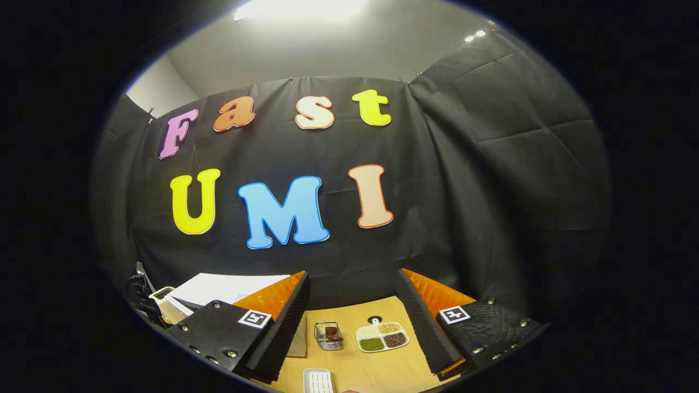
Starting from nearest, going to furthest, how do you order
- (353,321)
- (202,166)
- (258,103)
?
1. (353,321)
2. (202,166)
3. (258,103)

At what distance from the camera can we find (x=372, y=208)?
0.757m

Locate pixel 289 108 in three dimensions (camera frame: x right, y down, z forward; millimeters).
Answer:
(-291, -503, 706)

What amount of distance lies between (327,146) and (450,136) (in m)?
0.579

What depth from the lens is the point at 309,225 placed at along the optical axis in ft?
2.259

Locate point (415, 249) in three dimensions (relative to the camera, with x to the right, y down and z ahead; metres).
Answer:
(0.313, 0.268, 0.763)

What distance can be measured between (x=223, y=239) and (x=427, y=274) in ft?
3.129

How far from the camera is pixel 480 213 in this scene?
1.882 feet

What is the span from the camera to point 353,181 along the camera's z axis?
0.752 meters

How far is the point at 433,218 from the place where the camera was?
766 mm

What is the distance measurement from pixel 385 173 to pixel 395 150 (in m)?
0.151

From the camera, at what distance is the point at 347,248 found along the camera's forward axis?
0.713 m

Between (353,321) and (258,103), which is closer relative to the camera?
(353,321)

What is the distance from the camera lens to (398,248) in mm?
759

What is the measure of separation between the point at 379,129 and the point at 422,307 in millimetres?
876

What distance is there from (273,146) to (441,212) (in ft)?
2.728

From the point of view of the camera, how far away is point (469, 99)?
51.5 centimetres

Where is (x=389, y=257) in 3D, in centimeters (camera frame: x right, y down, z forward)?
(18.1, 29.8, 74.4)

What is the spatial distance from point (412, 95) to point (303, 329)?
4.637 ft

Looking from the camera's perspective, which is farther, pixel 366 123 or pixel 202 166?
pixel 366 123

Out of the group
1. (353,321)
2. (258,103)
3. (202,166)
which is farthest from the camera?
(258,103)

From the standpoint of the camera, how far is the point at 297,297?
0.338 ft
